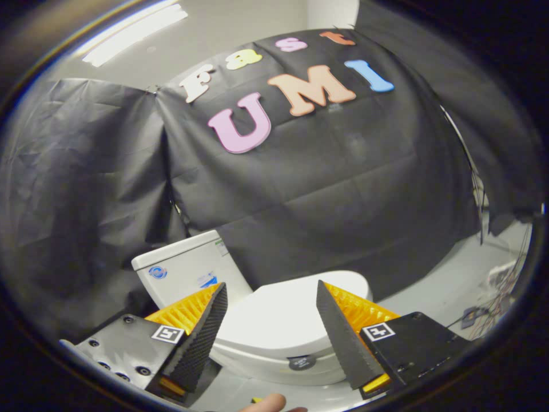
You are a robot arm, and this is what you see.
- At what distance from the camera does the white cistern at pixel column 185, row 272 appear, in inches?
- 18.8 inches.
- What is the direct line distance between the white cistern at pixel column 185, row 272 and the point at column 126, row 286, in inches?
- 11.5 inches.
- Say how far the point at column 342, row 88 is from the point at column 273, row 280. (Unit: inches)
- 42.4 inches.
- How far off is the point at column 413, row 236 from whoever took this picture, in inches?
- 25.1 inches.
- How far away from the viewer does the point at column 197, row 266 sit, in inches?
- 20.7 inches.
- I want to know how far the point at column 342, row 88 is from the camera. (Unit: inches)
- 25.8 inches.
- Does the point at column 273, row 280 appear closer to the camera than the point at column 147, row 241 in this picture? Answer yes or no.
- No.
